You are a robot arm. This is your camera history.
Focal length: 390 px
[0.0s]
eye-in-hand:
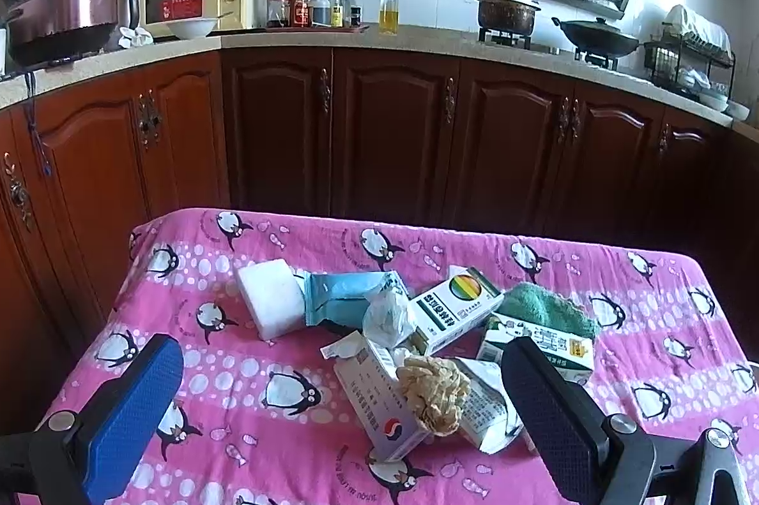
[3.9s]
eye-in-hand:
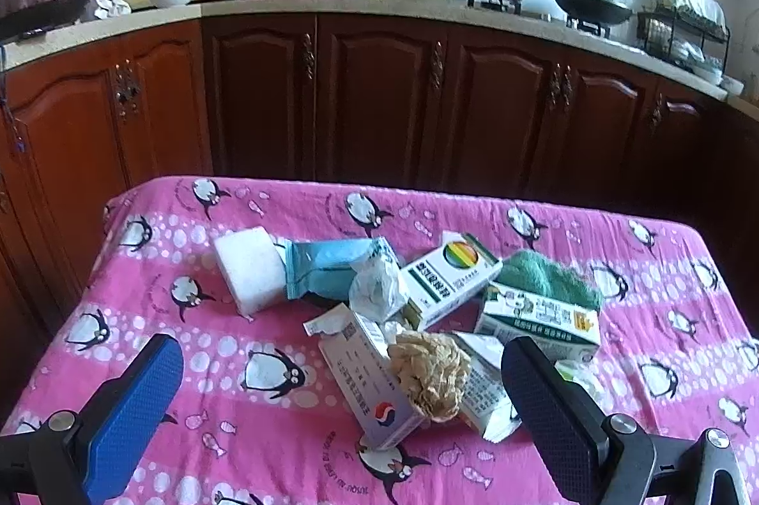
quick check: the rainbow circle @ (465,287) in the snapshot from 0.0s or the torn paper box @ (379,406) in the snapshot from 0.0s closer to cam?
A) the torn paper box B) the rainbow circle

A)

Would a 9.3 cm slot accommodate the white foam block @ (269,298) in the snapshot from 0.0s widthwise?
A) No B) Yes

B)

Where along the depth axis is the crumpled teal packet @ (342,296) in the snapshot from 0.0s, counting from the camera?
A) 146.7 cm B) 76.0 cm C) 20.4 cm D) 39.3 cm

D)

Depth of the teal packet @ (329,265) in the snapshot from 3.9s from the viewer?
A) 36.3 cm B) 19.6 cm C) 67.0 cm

A)

